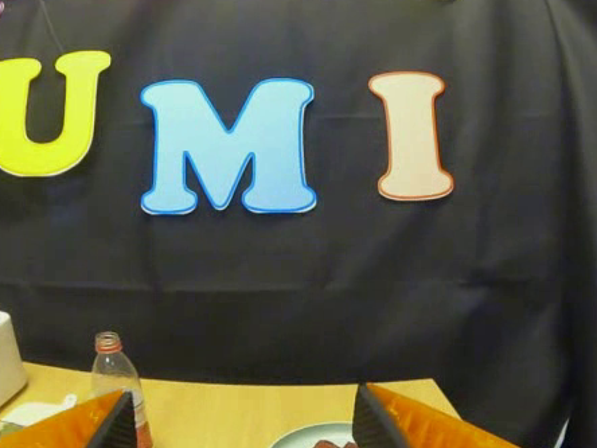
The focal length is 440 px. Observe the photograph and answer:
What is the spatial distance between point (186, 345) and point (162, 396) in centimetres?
22.0

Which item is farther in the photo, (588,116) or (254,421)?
(588,116)

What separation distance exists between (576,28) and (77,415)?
1.067 meters

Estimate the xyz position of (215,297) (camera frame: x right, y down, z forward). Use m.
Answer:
(-0.176, 0.182, 0.905)

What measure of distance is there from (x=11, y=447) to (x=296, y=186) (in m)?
0.835

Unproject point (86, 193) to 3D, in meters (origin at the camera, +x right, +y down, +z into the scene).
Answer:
(-0.470, -0.077, 0.874)

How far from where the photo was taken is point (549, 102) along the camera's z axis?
84.0 cm

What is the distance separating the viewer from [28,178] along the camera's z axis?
2.772ft

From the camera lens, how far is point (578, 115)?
721mm

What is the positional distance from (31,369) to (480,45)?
4.214 feet

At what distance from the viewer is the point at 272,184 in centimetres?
89.9

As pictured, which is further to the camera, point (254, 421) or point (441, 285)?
point (441, 285)

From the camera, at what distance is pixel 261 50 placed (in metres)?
0.884

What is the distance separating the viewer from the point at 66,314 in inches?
34.80

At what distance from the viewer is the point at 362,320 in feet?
2.973

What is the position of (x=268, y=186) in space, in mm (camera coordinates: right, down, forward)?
(-63, -89, 899)

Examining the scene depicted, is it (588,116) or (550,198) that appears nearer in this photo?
(588,116)

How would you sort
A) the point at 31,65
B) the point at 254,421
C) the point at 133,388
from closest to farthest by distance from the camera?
the point at 133,388, the point at 254,421, the point at 31,65

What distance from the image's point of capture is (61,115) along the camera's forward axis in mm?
853

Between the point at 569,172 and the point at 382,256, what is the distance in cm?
47.6

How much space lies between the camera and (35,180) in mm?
853

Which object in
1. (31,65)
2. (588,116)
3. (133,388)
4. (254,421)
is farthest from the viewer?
(31,65)

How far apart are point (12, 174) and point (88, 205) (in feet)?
0.708
